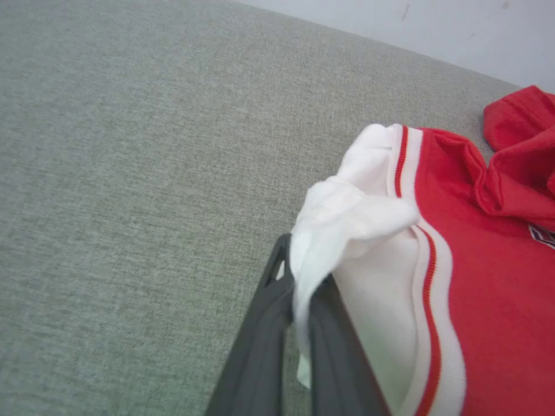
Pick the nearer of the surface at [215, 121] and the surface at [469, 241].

surface at [469, 241]

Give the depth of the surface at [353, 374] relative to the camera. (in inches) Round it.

2

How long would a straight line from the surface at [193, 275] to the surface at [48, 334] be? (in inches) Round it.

2

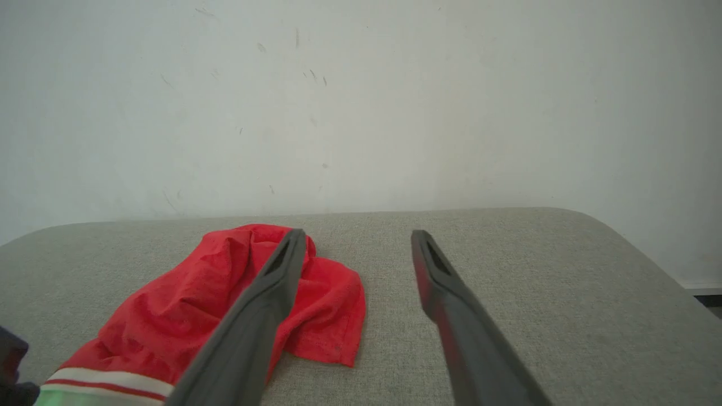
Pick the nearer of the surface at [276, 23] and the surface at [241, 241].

surface at [241, 241]

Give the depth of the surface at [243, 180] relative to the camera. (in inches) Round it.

23

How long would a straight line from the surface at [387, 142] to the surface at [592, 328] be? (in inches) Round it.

15

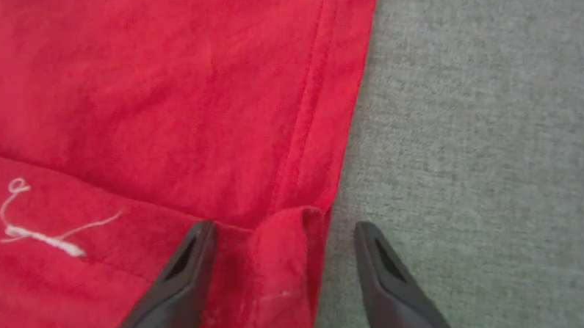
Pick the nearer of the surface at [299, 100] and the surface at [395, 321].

surface at [395, 321]

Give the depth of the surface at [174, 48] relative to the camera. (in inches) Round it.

5

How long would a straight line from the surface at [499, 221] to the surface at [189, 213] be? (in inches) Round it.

4

